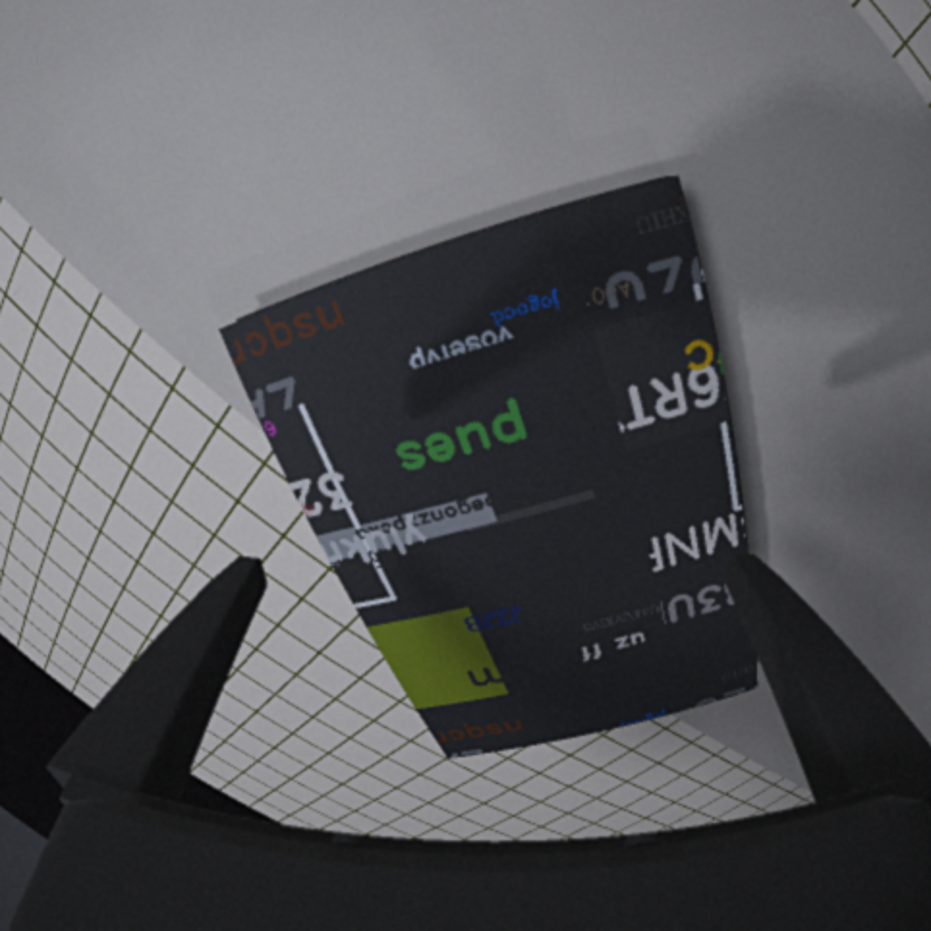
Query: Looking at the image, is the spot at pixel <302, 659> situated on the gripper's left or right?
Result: left
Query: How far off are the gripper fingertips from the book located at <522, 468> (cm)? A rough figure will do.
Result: 5
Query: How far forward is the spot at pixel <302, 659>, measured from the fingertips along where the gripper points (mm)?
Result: 58
